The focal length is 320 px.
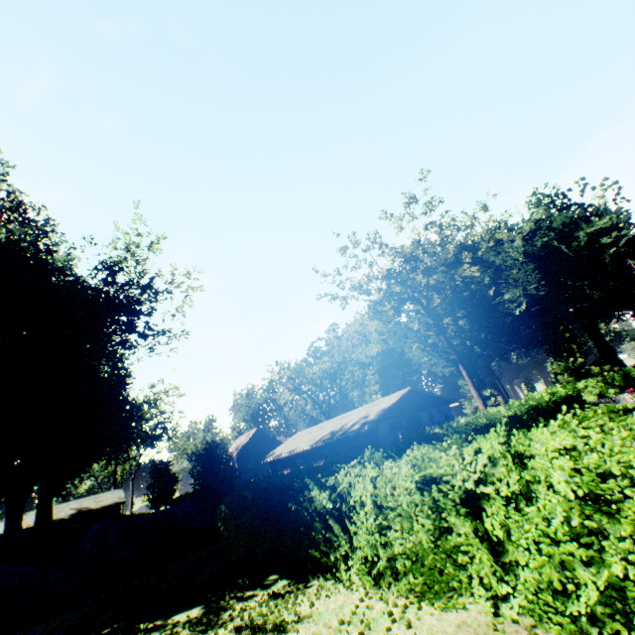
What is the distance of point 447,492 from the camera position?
5934 mm

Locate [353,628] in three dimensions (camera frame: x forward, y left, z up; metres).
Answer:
(5.51, -0.63, -5.40)

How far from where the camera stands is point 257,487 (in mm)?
12039

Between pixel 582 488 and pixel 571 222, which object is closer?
pixel 582 488

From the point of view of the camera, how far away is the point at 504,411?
70.4 feet

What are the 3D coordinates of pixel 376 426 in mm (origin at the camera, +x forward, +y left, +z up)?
(24891, -4628, -8517)

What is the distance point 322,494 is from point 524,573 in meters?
4.94

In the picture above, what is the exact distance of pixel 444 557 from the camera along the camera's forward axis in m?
5.40

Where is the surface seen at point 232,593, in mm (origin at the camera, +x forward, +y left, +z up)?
(8445, 2256, -7350)

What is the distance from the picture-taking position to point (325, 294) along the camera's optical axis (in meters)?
40.6

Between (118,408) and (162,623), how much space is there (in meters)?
33.6

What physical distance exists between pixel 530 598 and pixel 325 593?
4487 mm

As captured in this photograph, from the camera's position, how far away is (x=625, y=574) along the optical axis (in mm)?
3789

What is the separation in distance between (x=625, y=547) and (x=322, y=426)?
33.9 m

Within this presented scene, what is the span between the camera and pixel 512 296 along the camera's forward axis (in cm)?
5403

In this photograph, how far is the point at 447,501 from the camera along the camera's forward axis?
540 centimetres

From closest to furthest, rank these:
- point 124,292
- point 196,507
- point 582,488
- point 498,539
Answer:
point 582,488 → point 498,539 → point 196,507 → point 124,292

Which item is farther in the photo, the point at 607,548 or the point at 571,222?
the point at 571,222

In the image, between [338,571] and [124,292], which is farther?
[124,292]

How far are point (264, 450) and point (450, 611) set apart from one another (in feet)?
209

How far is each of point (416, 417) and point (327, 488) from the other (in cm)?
2118

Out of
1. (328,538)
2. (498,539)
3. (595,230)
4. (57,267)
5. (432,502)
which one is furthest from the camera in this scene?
(595,230)

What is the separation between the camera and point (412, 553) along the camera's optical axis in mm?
5703
